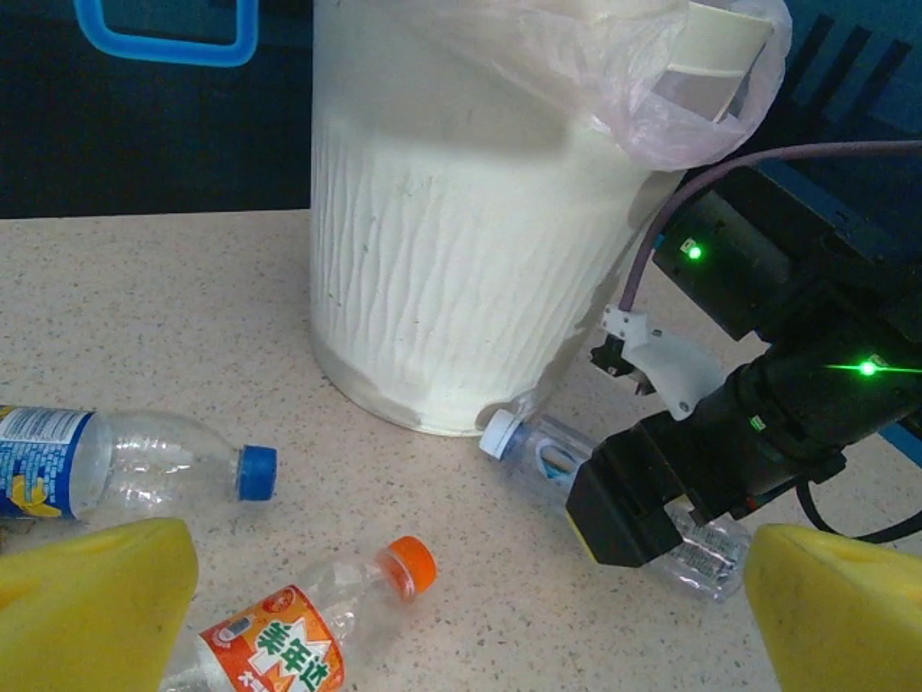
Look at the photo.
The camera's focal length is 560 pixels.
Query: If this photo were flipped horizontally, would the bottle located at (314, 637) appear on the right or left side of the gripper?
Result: right
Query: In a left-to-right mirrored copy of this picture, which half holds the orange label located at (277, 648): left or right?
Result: right
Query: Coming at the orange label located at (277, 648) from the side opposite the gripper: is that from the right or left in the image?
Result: left
